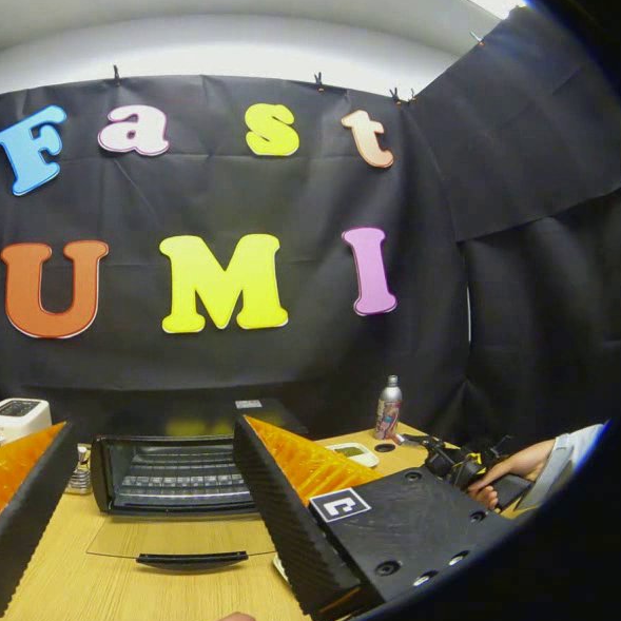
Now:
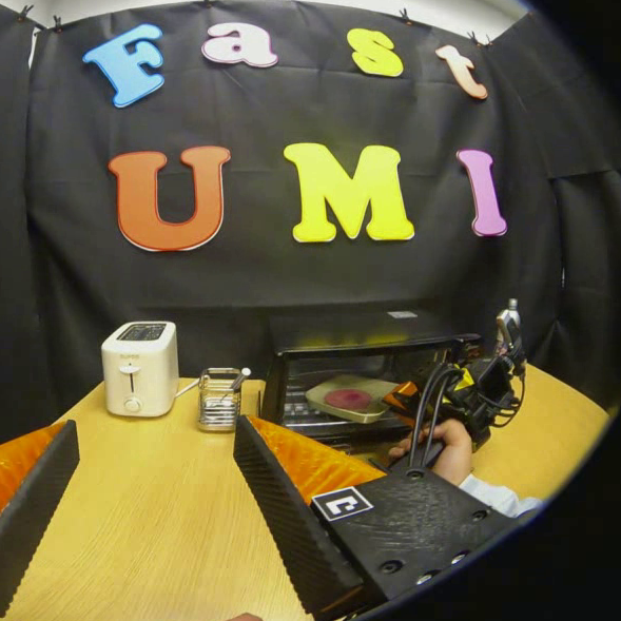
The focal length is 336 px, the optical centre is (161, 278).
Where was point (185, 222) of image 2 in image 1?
[63, 313]
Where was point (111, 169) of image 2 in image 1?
[2, 258]
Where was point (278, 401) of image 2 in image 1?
[105, 483]
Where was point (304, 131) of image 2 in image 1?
[183, 223]
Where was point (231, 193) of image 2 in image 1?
[106, 287]
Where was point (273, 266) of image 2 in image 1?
[144, 353]
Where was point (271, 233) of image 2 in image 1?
[142, 324]
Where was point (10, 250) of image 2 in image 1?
out of view
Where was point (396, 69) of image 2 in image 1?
[291, 146]
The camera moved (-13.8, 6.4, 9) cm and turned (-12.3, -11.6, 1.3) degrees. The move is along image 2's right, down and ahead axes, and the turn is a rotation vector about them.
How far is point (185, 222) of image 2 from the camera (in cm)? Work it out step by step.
Match in image 1: (63, 313)
Lens distortion: too large to triangulate
Depth ≈ 78.6 cm
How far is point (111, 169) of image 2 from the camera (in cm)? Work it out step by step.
Match in image 1: (2, 258)
Lens distortion: too large to triangulate
Depth ≈ 81.7 cm
